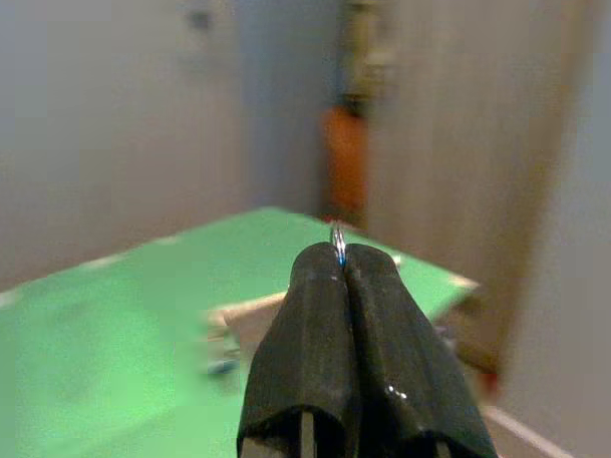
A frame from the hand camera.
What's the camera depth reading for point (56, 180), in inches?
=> 33.1
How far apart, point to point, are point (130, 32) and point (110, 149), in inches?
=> 9.6
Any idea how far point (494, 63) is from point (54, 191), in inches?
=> 37.0
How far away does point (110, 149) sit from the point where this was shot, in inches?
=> 34.8
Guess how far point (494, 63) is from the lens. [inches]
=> 32.8
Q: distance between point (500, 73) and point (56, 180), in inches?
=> 36.7
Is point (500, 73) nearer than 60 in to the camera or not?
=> yes
